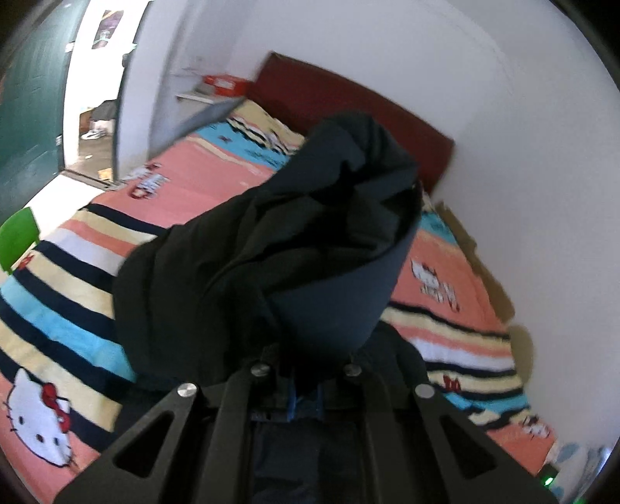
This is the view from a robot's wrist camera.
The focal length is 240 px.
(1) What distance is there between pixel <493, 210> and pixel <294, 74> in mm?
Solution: 1447 mm
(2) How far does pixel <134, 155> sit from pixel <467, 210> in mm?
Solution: 1987 mm
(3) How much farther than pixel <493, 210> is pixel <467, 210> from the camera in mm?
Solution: 208 mm
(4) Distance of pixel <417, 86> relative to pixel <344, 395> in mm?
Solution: 1873 mm
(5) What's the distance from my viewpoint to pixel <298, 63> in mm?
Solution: 1136 mm
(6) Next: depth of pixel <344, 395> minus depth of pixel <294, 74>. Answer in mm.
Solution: -1107 mm
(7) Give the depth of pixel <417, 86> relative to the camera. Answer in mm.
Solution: 1207 mm
